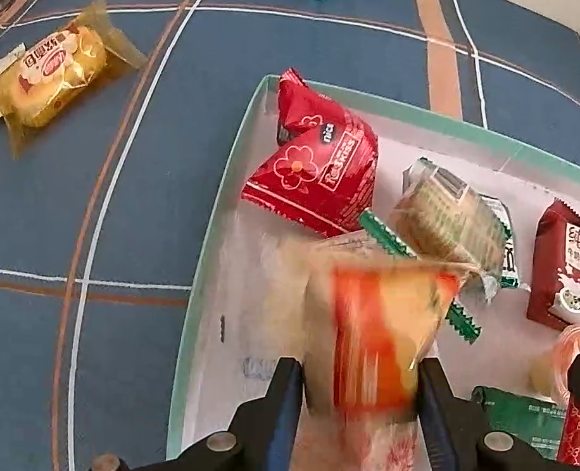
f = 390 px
depth of the surface at column 386, row 449
[cm] Return JSON. Answer: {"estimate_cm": 9.2}
What's the depth to the surface at column 313, row 439? [cm] Return JSON. Answer: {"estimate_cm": 9.9}
Estimate, in the real 3D scene, the distance from the surface at column 349, row 57 to the surface at column 386, row 449. [cm] Return JSON. Answer: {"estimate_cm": 25.2}
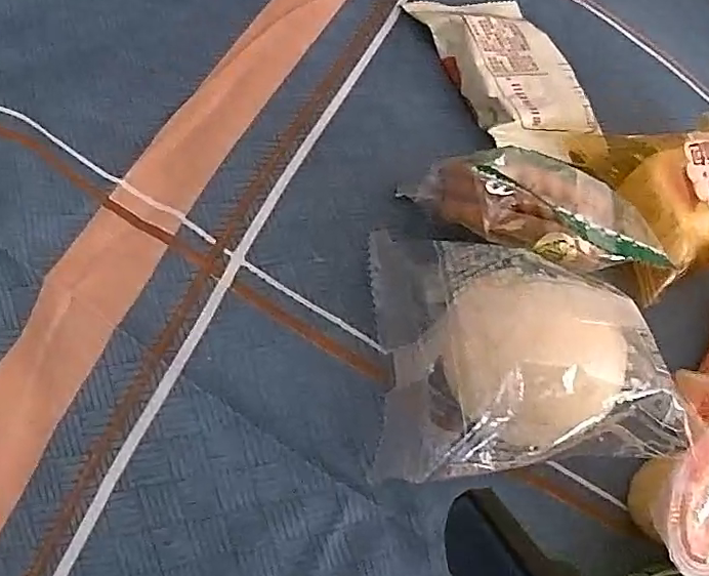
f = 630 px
depth of the surface at column 343, row 146
[cm] Return JSON. Answer: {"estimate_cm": 21.2}
What's the depth to the surface at column 564, row 204? [cm] Return JSON. Answer: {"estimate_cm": 15.8}
Estimate, in the real 3D scene, the distance from the surface at column 167, row 113 to the surface at column 284, row 15. [cm] Return JSON. Answer: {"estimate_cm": 6.8}
